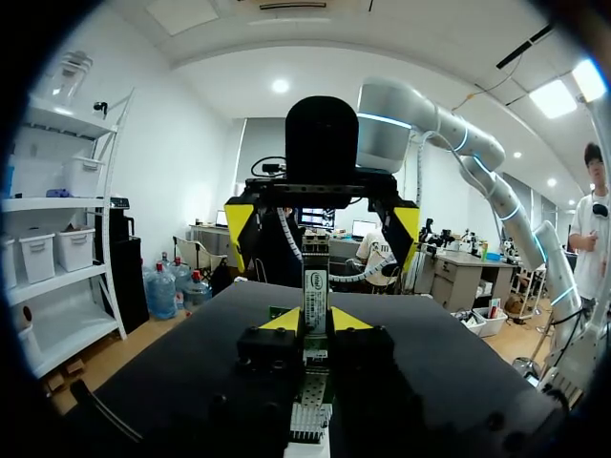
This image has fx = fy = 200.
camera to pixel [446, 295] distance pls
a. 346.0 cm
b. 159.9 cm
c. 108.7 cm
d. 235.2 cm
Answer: b
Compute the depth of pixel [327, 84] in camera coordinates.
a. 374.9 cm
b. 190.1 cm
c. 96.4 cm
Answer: b
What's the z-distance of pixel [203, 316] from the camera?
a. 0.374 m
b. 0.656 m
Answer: a
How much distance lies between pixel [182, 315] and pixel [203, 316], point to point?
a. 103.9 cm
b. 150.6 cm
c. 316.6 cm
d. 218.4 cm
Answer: b
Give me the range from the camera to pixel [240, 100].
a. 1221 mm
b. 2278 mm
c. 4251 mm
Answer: b
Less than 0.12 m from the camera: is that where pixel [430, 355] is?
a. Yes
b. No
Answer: b
